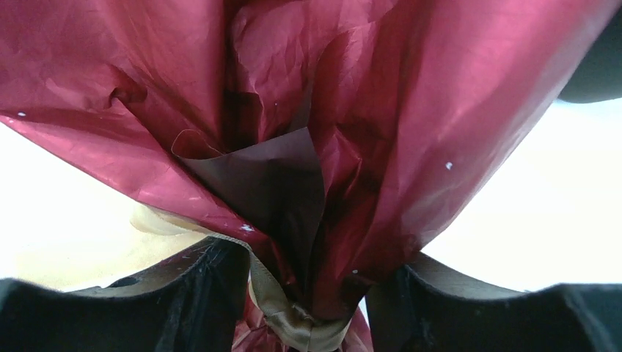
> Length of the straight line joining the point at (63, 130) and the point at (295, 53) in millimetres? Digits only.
73
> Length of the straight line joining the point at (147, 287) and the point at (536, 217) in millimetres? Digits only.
281
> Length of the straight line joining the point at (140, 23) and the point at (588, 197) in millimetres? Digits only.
340
